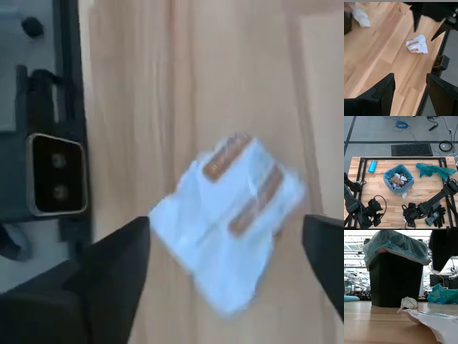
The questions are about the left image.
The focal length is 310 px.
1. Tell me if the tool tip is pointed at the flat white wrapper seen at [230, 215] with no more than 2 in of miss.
Yes.
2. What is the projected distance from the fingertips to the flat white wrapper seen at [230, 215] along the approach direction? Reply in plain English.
The axial distance from the jaws to the flat white wrapper seen at [230, 215] is 4.6 cm.
